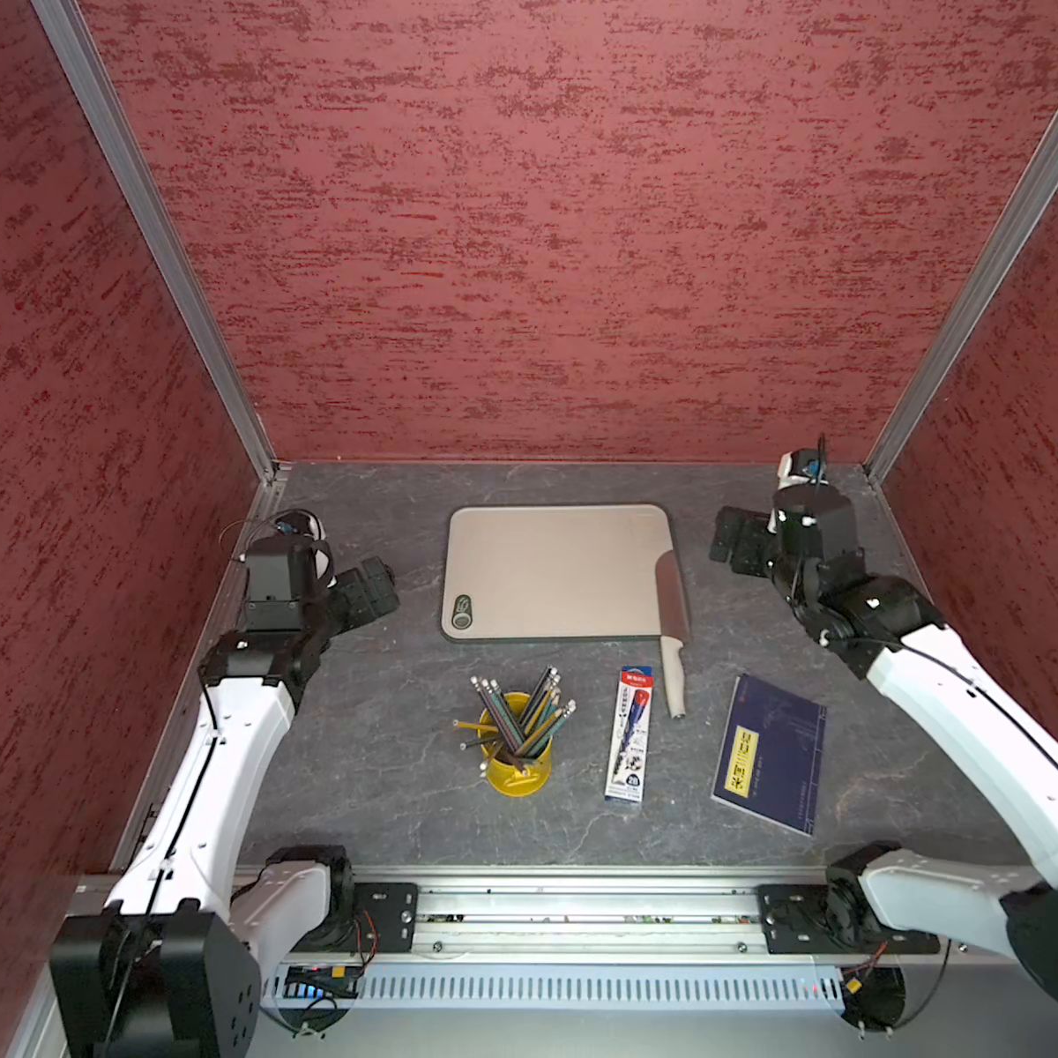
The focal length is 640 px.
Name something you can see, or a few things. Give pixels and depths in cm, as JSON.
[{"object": "yellow pencil cup", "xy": [505, 775], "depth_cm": 78.3}, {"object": "dark blue notebook", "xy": [769, 764], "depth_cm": 87.0}, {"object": "pencils bunch in cup", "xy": [517, 742], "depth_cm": 81.6}, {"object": "red blue pencil box", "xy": [632, 710], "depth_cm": 90.6}]
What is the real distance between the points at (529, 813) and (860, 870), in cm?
38.8
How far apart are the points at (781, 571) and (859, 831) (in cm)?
43.8
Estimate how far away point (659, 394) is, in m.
1.14
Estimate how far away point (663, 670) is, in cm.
95.3
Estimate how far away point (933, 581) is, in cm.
111.4
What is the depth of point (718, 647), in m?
0.99
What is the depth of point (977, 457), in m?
0.99
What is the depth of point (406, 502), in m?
1.18
